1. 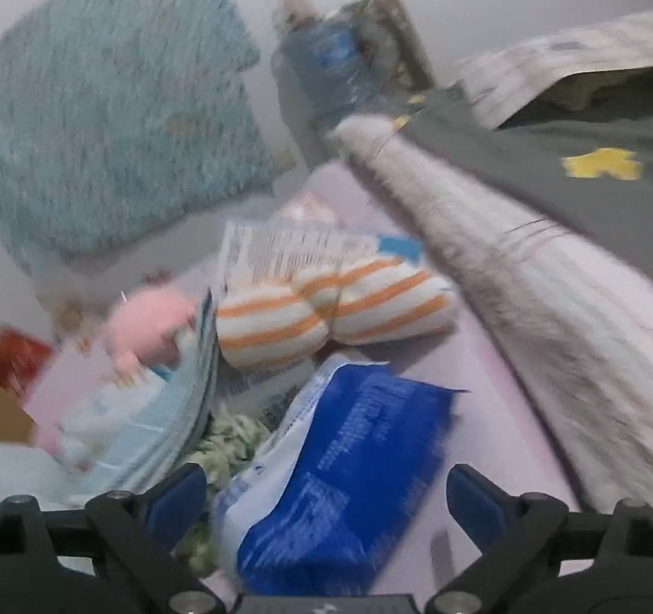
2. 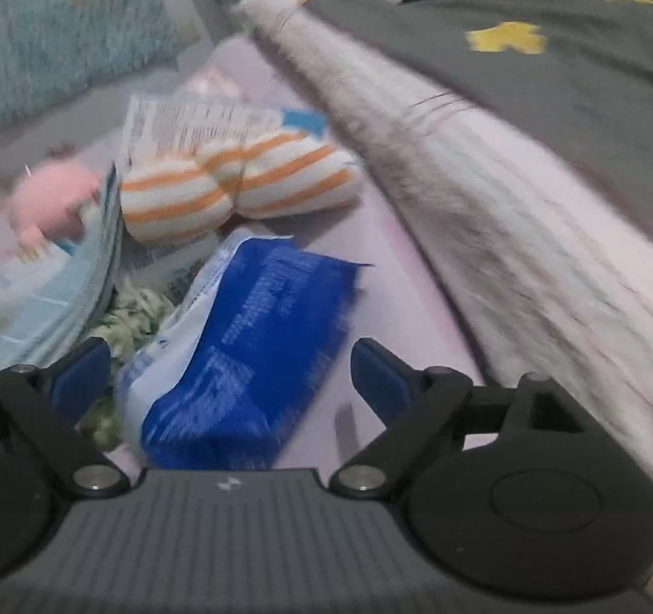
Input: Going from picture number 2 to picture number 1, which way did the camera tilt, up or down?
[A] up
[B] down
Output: [A]
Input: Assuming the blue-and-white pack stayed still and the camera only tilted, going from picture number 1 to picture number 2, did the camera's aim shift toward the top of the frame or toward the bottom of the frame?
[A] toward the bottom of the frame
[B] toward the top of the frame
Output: [A]
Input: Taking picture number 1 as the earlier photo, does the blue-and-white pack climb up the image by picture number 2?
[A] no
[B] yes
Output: [B]
